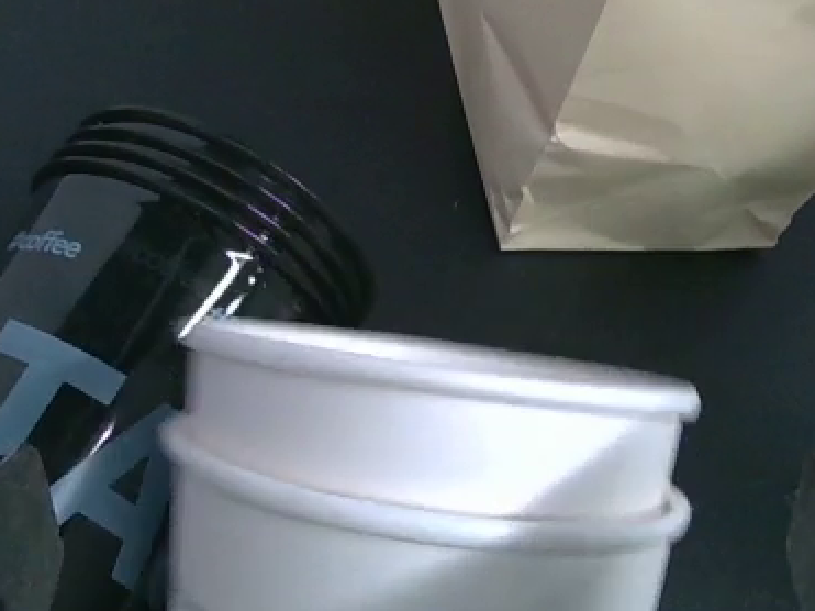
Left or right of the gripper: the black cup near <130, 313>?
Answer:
I'm going with left.
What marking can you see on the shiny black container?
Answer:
Pale blue-grey printed lettering
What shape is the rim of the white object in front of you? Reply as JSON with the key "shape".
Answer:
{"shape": "round"}
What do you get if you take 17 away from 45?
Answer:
Taking 17 away from 45 leaves 28.
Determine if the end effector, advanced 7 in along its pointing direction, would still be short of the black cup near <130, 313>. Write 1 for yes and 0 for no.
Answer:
0
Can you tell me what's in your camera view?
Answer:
On a dark surface there are some white nested cups in front, a shiny black container with lettering on the left, and a tan paper-like package at the top right.
